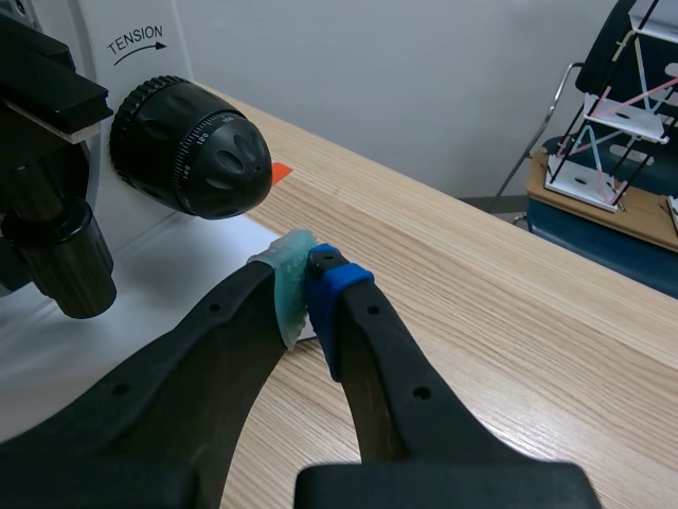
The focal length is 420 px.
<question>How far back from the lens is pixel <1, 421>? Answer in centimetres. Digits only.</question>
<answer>17.9</answer>
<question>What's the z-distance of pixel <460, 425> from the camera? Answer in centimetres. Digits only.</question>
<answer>6.1</answer>
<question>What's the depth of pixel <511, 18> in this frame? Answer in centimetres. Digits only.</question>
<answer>101.3</answer>
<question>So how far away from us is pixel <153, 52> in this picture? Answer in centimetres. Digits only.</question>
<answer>17.6</answer>
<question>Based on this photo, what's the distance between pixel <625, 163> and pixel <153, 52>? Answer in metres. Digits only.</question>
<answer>1.082</answer>
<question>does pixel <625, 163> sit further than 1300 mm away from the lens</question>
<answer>No.</answer>
